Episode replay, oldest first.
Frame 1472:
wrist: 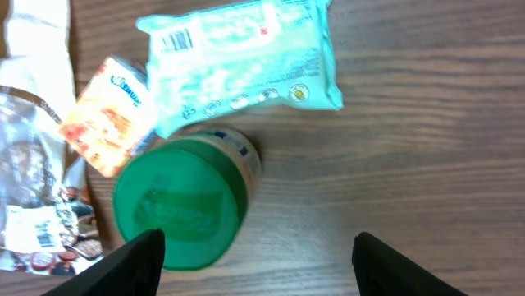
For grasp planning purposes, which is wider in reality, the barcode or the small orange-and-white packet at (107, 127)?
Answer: The small orange-and-white packet.
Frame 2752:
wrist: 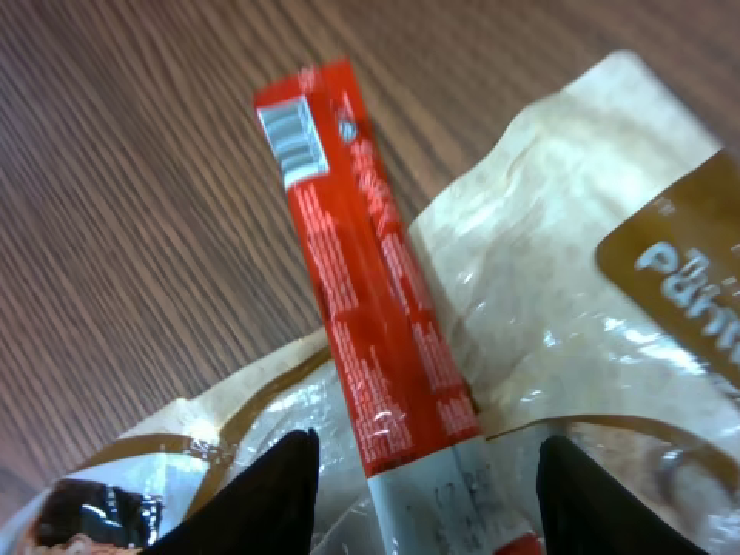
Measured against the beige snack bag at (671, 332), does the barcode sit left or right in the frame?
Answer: Left.
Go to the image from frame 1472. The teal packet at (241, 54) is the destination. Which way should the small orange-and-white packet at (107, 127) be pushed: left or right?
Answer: Right.
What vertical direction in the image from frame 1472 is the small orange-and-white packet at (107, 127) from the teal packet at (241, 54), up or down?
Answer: Down.
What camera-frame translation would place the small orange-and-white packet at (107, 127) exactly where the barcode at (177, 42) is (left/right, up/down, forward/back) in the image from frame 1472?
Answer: 0.057 m to the right, 0.054 m up, 0.019 m back.
